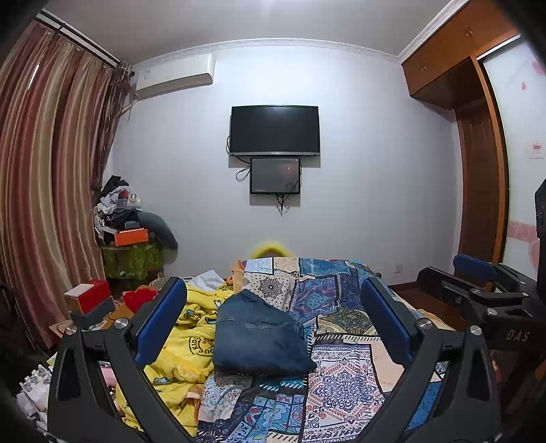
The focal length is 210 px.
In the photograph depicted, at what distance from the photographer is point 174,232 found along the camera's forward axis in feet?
5.71

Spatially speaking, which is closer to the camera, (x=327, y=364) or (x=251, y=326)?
(x=327, y=364)

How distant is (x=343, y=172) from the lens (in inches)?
65.86

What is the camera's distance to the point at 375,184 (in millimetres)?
1681

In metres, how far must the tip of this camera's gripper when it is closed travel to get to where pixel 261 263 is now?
0.86

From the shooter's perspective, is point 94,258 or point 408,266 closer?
point 94,258

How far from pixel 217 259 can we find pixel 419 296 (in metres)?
1.99

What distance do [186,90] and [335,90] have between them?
1389 mm

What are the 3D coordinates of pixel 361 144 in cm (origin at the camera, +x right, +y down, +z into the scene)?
(77.0, -66.6, 164.0)

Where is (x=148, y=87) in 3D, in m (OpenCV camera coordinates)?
(-1.201, -1.289, 1.451)

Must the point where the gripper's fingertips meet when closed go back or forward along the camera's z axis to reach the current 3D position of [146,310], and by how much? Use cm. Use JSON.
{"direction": "back", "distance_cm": 4.9}

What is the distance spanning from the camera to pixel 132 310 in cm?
55.1

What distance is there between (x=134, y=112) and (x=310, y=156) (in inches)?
72.38

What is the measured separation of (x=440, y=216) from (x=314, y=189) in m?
1.44

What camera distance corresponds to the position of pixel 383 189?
168.6 centimetres

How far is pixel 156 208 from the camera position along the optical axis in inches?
67.41

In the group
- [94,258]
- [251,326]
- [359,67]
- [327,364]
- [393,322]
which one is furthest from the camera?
[359,67]

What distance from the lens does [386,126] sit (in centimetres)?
161.6

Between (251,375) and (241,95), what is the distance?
1.91 m

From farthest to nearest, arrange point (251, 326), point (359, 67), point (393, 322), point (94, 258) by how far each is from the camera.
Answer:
point (359, 67), point (94, 258), point (251, 326), point (393, 322)

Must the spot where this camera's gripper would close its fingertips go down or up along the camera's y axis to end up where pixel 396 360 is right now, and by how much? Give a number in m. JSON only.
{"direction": "down", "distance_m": 0.030}

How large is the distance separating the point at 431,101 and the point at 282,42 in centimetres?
169.7

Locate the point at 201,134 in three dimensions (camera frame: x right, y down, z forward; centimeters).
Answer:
(-62.8, -75.0, 164.0)

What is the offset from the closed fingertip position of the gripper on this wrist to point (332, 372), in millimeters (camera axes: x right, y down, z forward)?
(138, 322, 252)

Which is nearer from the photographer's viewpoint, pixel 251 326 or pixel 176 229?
pixel 251 326

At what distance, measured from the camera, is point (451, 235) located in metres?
1.73

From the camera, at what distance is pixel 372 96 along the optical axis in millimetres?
1584
